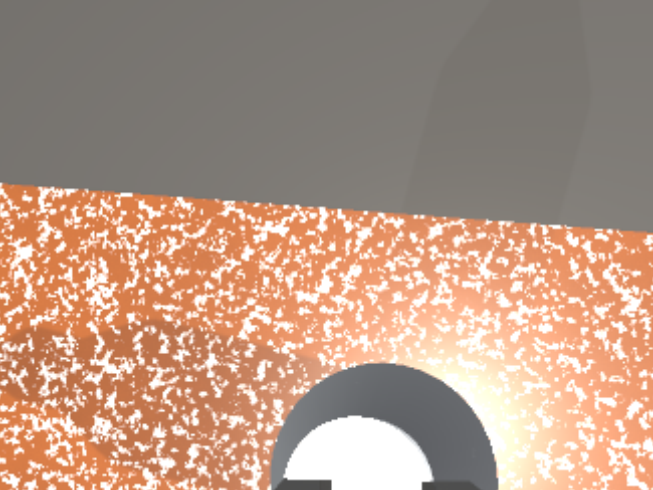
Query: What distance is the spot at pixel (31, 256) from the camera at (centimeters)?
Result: 38.0
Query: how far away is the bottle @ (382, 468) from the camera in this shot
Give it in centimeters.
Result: 16.5
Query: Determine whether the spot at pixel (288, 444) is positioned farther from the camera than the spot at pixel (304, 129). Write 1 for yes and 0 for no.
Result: 0
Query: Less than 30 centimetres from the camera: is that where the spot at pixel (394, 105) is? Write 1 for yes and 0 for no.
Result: 0
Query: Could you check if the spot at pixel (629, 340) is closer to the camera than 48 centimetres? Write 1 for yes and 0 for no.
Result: 1
